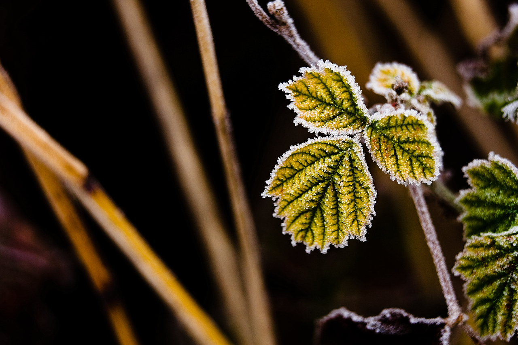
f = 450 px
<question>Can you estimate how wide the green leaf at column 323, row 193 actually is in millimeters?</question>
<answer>Approx. 31 mm.</answer>
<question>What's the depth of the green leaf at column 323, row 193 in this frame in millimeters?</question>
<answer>Approx. 123 mm.</answer>
